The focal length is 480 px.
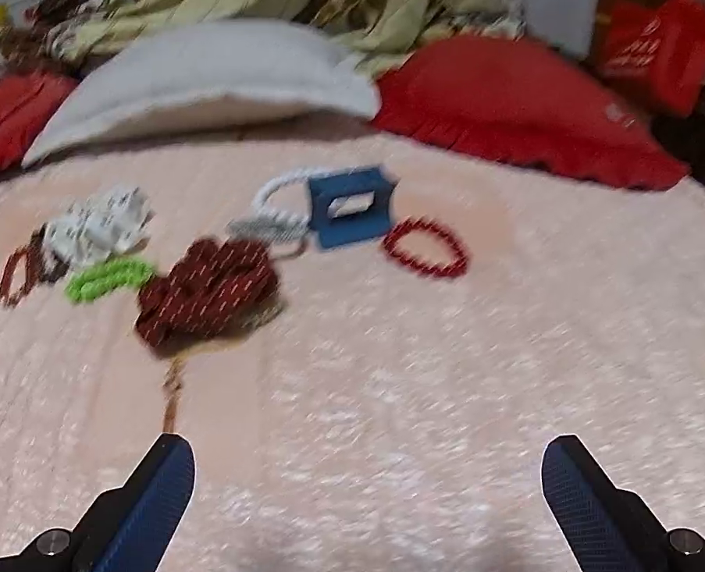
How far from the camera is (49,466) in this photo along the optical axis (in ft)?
0.66

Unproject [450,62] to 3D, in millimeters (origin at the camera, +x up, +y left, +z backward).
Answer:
(285, -123, -554)

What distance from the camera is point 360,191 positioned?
0.34 meters

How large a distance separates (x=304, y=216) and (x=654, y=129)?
1.02 metres

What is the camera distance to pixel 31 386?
0.24 metres

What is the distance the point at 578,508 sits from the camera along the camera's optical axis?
8.4 centimetres

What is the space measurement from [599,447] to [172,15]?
3.406 feet

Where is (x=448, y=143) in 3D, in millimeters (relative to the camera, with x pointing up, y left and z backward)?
(155, -103, -498)

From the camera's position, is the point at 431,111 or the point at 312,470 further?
the point at 431,111

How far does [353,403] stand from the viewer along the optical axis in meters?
0.24

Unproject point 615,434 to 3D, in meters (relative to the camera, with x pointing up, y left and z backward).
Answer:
(-0.078, -0.142, -0.223)

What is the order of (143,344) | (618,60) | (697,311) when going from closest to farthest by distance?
1. (143,344)
2. (697,311)
3. (618,60)

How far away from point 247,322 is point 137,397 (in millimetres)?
82

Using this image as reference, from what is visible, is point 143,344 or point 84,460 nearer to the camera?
point 84,460

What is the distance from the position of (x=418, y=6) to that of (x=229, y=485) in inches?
40.05

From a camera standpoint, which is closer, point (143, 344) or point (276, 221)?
point (143, 344)

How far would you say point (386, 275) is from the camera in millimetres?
330

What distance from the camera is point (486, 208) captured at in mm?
403

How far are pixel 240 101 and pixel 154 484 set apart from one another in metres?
0.45

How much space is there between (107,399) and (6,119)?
1.546 feet

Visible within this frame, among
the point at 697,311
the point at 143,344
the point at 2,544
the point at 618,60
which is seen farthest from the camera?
the point at 618,60

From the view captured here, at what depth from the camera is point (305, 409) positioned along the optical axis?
240 millimetres

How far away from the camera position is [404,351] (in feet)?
0.90
